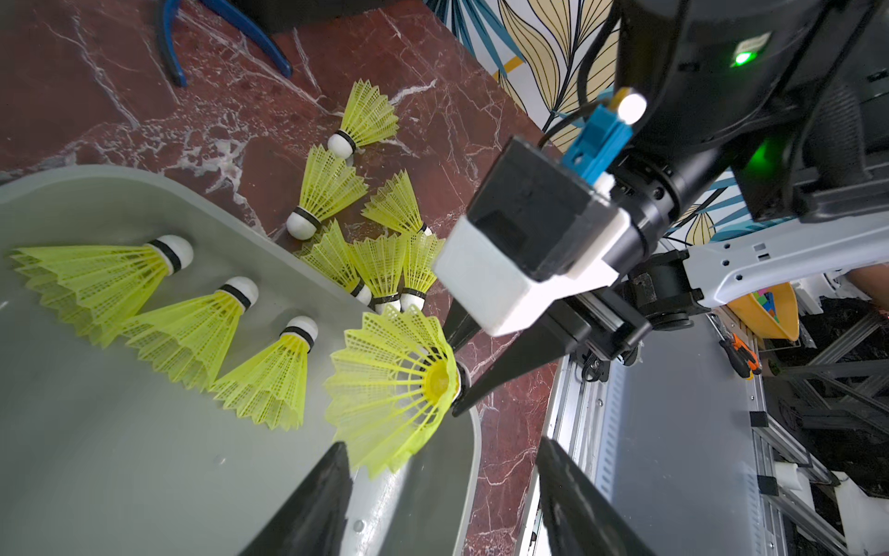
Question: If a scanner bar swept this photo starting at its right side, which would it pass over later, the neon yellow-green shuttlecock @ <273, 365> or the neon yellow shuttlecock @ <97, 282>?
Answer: The neon yellow shuttlecock.

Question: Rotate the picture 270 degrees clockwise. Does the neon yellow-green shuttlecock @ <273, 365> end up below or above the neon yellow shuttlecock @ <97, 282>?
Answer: Above.

